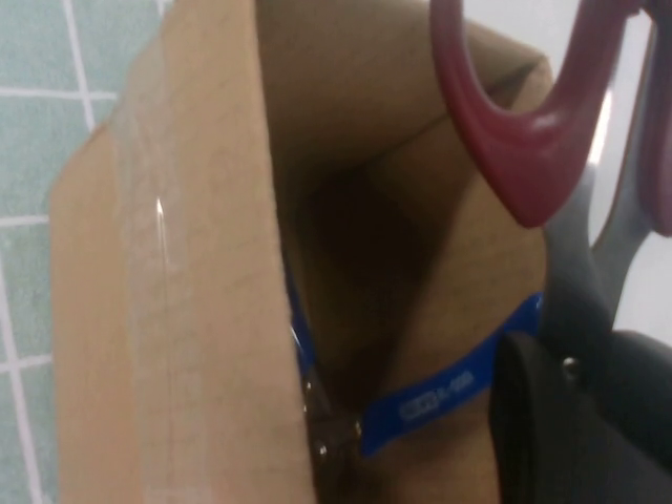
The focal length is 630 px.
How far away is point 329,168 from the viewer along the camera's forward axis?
0.854 ft

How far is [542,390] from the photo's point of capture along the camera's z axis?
93 millimetres

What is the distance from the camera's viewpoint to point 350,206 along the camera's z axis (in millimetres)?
267

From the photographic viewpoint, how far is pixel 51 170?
240mm

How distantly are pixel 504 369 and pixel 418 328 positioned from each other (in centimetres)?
13.1

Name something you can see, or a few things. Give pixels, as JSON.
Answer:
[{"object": "red-handled scissors", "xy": [547, 127]}]

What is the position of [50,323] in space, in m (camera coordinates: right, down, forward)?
(-0.095, 0.022, 0.220)

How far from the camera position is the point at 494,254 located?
0.211 metres

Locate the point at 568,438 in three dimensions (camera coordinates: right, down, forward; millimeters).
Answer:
(30, 23, 80)

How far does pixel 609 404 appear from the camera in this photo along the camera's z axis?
0.108 metres

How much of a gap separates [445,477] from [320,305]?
90mm

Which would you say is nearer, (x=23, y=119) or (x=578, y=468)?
(x=578, y=468)

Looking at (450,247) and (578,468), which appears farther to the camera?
(450,247)

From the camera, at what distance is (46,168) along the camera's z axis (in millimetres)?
239

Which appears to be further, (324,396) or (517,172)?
(324,396)

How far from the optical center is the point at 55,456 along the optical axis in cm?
20.7

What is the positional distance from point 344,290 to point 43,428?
124 mm

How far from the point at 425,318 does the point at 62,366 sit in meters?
0.127
